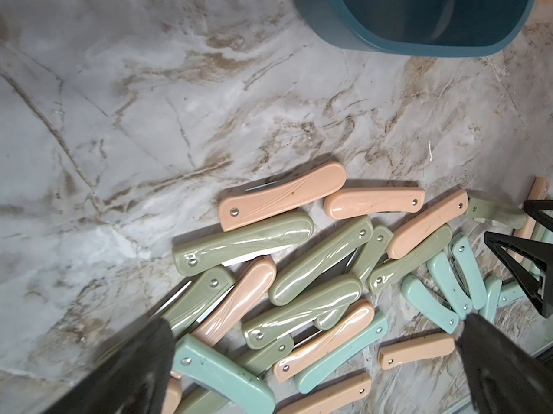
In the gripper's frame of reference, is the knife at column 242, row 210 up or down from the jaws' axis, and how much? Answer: The gripper should go 2.9 centimeters down.
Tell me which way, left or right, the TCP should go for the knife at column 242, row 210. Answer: Left!
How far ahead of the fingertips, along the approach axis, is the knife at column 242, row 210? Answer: 10.4 centimeters more.
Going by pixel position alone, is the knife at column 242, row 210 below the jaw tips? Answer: No.
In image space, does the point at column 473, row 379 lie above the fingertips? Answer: No.
